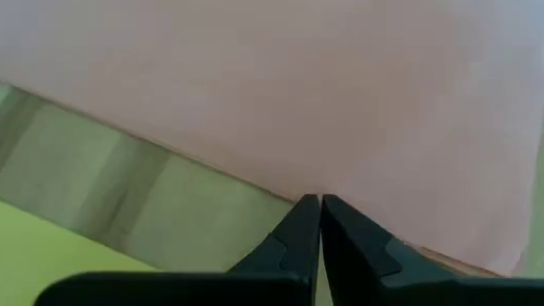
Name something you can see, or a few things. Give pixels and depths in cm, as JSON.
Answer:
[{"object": "yellow sheet", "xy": [18, 273], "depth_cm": 11.4}]

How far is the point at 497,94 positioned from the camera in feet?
0.43

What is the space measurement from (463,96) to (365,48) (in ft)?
0.15

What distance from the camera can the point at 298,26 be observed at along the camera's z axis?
14.0 centimetres

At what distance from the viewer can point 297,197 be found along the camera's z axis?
123 mm

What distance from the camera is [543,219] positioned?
11.9 centimetres

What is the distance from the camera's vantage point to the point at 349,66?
0.14 metres

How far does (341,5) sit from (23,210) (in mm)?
144

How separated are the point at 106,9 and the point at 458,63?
0.15 meters

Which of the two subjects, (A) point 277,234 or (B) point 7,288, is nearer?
(A) point 277,234

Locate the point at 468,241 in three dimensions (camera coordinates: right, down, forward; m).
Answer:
(0.072, 0.032, 0.119)

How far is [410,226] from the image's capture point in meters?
0.12

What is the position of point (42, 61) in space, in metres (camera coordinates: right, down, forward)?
(-0.089, -0.036, 0.135)

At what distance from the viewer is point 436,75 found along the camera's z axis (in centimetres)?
13.4

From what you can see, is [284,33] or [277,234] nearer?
[277,234]

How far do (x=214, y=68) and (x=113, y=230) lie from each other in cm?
7.1

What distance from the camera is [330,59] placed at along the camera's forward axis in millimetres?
136
